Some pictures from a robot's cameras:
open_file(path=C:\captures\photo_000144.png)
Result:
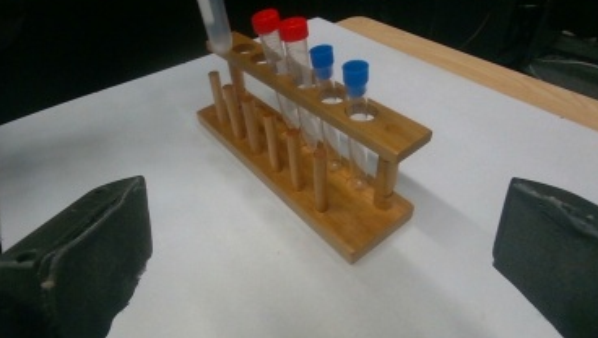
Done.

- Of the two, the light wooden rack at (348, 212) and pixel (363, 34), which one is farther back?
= pixel (363, 34)
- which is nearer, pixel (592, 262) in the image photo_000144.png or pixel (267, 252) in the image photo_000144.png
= pixel (592, 262) in the image photo_000144.png
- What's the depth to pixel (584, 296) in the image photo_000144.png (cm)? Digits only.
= 6.7
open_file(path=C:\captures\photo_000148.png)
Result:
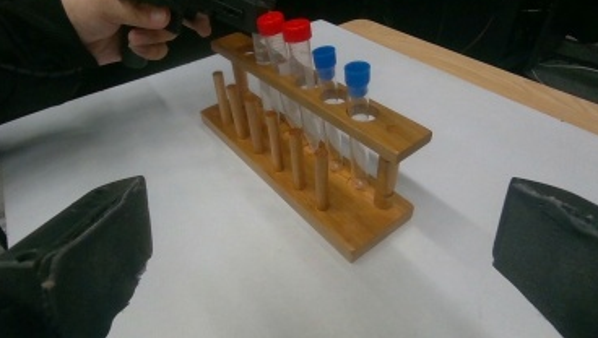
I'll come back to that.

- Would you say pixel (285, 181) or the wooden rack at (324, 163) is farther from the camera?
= pixel (285, 181)
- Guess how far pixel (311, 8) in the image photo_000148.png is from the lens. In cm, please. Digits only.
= 142.8
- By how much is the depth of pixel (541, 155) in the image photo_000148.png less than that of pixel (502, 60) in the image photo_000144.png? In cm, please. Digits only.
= 121.0
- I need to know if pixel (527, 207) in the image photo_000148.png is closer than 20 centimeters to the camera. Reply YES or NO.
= YES
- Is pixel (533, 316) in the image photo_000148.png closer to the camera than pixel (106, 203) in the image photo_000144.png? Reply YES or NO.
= NO
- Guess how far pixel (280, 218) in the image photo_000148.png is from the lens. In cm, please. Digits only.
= 29.1
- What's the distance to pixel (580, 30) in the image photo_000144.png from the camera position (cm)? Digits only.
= 179.9
